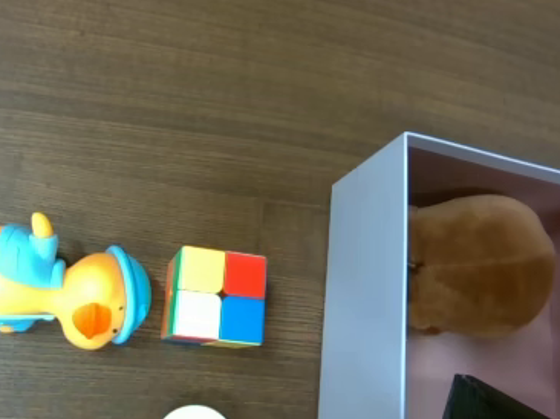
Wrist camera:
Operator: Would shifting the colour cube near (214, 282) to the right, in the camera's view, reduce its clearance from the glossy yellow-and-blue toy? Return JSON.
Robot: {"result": "no"}
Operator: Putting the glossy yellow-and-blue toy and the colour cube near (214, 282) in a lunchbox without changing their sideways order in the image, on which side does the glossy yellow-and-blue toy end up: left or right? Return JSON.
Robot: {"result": "left"}
